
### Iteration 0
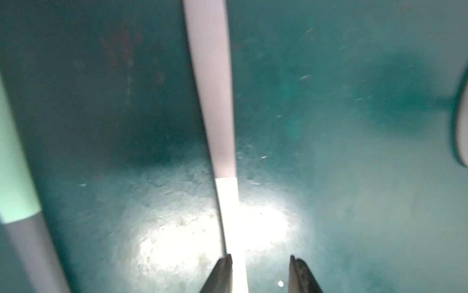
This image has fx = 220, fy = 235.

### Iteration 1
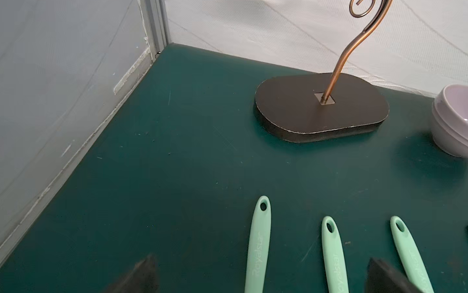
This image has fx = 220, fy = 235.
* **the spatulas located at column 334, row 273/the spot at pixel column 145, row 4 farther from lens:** The spot at pixel column 145, row 4
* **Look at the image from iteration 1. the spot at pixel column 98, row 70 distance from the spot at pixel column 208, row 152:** 19 cm
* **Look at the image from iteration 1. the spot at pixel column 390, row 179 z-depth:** 25 cm
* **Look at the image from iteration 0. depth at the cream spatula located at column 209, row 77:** 12 cm
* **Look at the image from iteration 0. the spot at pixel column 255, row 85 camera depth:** 14 cm
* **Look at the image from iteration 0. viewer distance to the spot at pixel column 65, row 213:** 12 cm
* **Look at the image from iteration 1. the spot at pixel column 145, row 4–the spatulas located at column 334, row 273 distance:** 43 cm
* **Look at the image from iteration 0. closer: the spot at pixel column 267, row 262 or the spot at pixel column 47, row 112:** The spot at pixel column 47, row 112
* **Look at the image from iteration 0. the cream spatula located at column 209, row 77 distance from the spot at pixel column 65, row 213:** 10 cm
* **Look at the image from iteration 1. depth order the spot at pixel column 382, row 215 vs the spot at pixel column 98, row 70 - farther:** The spot at pixel column 98, row 70
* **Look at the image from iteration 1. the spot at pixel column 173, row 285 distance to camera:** 18 cm
